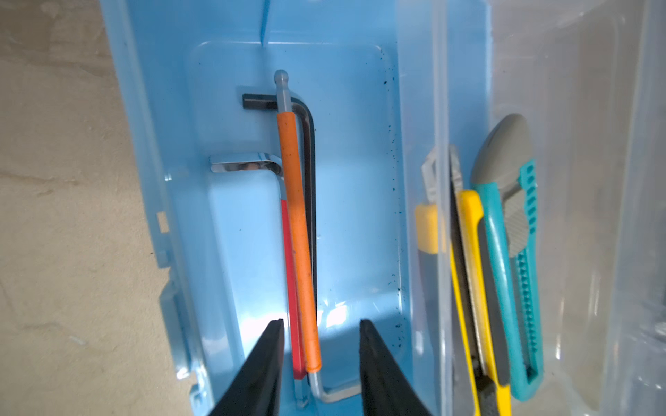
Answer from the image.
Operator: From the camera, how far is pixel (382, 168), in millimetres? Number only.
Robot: 183
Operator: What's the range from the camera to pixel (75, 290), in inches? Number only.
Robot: 5.4
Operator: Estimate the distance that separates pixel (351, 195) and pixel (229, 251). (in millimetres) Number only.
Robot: 94
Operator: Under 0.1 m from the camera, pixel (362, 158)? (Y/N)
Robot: N
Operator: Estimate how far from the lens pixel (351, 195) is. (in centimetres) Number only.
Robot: 17.8
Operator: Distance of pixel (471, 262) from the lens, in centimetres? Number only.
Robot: 10.7
